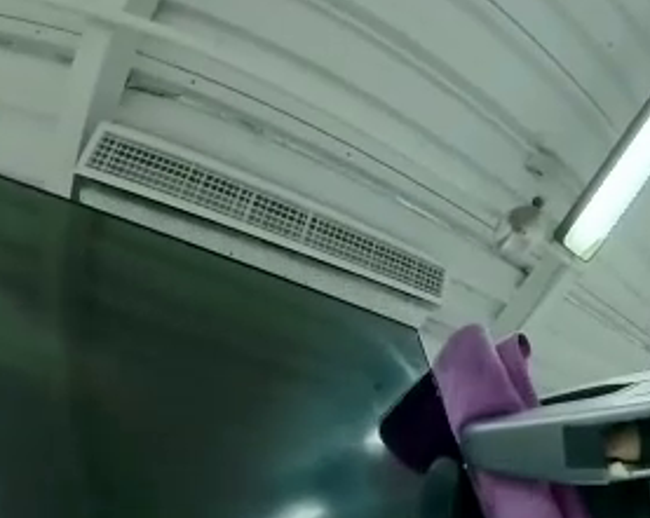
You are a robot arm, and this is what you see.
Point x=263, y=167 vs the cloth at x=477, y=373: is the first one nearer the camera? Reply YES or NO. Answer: NO
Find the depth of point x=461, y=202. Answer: Approximately 143 centimetres
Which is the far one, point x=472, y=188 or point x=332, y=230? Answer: Point x=472, y=188
